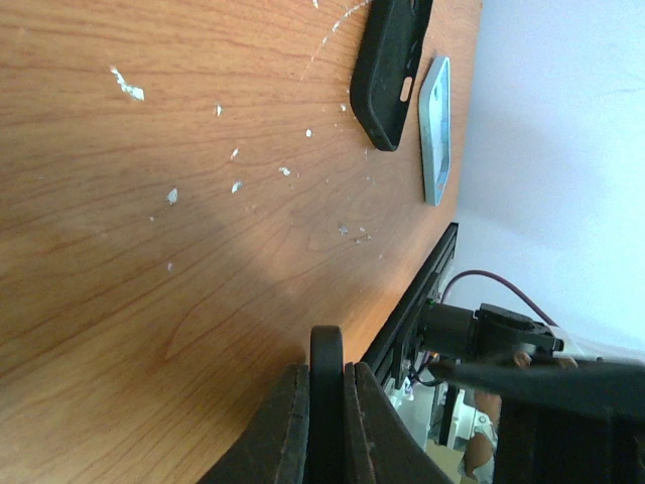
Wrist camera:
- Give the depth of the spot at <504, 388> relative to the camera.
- approx. 13.9 cm
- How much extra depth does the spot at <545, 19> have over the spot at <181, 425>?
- approx. 46.0 cm
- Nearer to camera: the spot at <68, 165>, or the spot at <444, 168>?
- the spot at <68, 165>
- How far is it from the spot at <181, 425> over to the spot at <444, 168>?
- approx. 43.2 cm
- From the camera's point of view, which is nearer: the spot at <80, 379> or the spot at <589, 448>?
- the spot at <80, 379>
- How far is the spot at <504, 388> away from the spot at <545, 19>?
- approx. 66.6 cm
